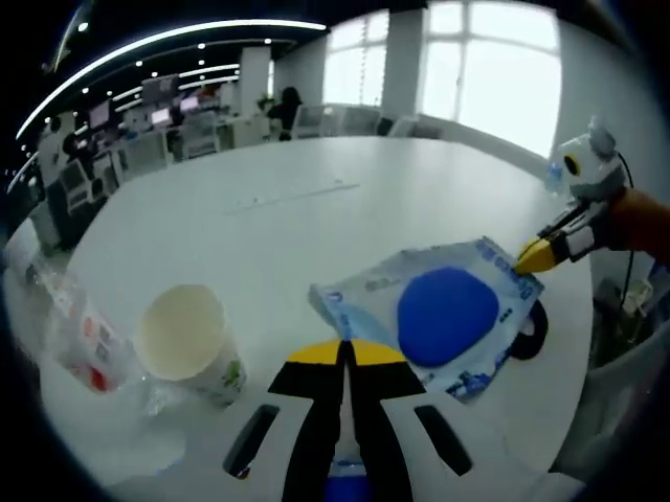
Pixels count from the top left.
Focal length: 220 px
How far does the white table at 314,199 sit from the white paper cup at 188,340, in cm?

35.5 cm.

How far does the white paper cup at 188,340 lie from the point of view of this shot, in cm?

9.8 cm.

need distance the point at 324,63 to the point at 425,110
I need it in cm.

264.9 cm.

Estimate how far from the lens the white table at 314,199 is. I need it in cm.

42.0 cm.

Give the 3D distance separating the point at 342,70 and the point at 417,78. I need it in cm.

171.8 cm.

